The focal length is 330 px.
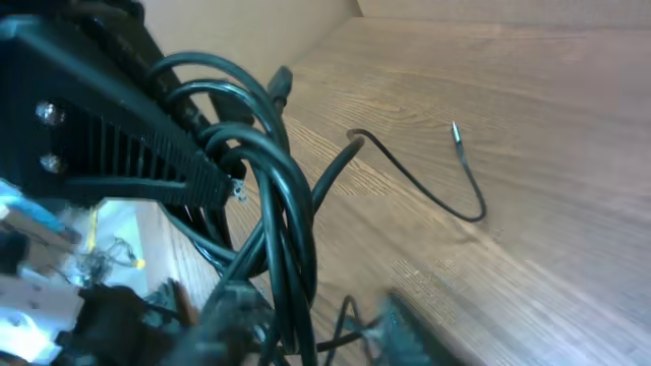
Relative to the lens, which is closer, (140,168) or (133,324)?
(140,168)

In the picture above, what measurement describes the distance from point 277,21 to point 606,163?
80.8cm

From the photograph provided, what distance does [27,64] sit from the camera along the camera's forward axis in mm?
96

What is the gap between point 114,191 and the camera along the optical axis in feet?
0.40

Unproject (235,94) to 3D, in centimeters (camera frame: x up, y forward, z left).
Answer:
(3.0, 11.2, 3.0)

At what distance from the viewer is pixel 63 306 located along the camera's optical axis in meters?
0.33

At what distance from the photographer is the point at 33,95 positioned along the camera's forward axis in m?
0.10

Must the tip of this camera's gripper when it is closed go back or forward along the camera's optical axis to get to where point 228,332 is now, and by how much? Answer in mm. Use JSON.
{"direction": "back", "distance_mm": 29}

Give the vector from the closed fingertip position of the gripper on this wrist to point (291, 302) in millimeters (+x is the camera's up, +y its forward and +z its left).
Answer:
(0, -1, 9)

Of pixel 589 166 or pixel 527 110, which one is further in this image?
pixel 527 110

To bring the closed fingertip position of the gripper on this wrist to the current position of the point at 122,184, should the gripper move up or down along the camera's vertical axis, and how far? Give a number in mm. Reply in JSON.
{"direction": "up", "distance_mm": 34}

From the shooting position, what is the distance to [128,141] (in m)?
0.12

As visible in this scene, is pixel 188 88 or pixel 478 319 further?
pixel 478 319

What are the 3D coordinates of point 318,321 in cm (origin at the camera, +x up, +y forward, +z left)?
(-16.9, 39.5, 0.4)

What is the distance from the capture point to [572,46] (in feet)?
1.59

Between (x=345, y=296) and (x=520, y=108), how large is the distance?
0.35 meters

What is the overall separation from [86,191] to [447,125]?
0.48 m

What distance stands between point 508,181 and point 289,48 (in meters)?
0.74

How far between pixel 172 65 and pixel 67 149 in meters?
0.05

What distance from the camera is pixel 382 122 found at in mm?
580

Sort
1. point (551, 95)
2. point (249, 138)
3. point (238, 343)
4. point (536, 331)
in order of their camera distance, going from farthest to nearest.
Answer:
point (551, 95) → point (536, 331) → point (249, 138) → point (238, 343)

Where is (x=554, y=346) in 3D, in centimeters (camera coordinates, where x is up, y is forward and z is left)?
(-14.0, 27.6, -19.6)

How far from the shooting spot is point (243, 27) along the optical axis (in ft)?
2.82

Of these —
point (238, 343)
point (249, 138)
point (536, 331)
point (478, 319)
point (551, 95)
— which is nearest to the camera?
point (238, 343)

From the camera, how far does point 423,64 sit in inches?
25.16

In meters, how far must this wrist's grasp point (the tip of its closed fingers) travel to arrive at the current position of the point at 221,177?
0.06
